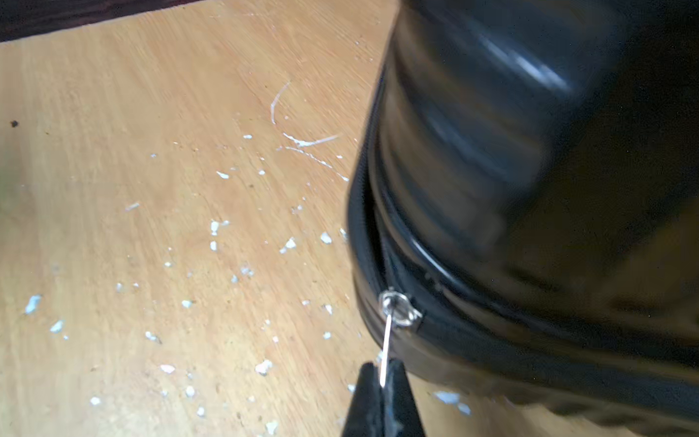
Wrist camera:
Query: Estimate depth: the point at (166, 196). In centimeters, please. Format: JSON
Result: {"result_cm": 26.8}
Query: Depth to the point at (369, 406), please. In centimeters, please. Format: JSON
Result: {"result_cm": 7.8}
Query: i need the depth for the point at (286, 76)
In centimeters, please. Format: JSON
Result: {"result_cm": 35.8}
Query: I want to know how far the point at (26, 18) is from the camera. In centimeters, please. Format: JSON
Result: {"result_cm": 43.5}
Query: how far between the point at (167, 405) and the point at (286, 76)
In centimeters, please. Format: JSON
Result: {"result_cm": 29.4}
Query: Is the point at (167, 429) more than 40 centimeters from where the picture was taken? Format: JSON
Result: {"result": false}
